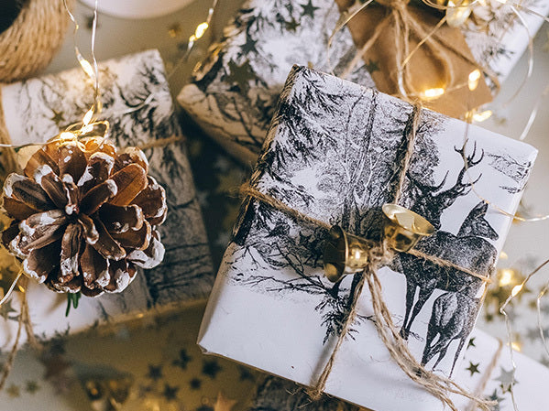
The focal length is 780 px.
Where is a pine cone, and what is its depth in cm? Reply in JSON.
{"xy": [83, 217], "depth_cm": 27.6}
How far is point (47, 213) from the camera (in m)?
0.27
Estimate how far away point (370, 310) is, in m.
0.28
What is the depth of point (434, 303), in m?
0.28
